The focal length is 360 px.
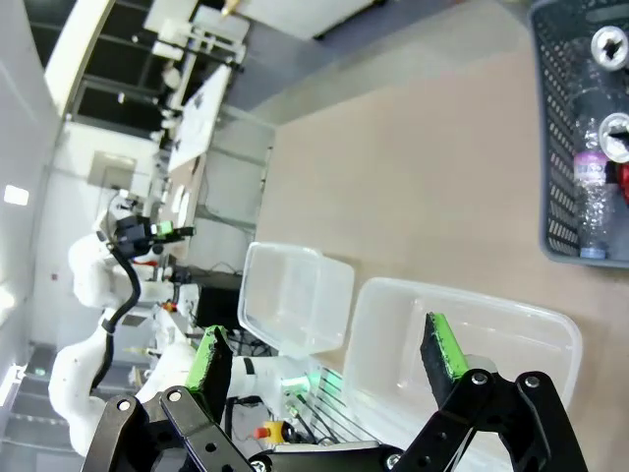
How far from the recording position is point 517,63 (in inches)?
17.40

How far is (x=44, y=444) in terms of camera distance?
239.5 cm

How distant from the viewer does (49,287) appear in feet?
14.453

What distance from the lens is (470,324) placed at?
0.467m

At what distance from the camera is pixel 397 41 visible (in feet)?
6.608

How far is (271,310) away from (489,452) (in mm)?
664

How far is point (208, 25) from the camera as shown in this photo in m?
4.415

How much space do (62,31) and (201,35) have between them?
2.410 metres

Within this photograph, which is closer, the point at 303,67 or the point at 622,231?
the point at 622,231

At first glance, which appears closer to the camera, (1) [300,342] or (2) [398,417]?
(2) [398,417]

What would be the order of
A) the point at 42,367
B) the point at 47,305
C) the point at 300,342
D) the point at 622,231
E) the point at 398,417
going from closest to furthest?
the point at 622,231 → the point at 398,417 → the point at 300,342 → the point at 42,367 → the point at 47,305

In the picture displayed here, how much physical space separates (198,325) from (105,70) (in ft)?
16.543

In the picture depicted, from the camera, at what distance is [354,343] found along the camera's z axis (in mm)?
525

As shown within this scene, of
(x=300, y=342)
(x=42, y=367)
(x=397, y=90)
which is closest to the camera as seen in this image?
(x=397, y=90)

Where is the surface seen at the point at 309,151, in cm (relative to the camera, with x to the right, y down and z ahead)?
(-1.6, -24.2, 92.3)

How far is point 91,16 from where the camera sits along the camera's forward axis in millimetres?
4103

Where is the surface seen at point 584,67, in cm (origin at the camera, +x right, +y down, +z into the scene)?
(36.8, -24.1, 34.3)

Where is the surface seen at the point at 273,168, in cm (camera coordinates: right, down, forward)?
(-12.7, -23.1, 108.1)

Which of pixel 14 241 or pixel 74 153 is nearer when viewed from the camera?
pixel 14 241

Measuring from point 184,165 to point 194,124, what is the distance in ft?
1.049

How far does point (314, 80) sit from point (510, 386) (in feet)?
10.140

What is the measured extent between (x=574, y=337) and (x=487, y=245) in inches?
7.23

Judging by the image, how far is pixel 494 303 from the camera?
418mm
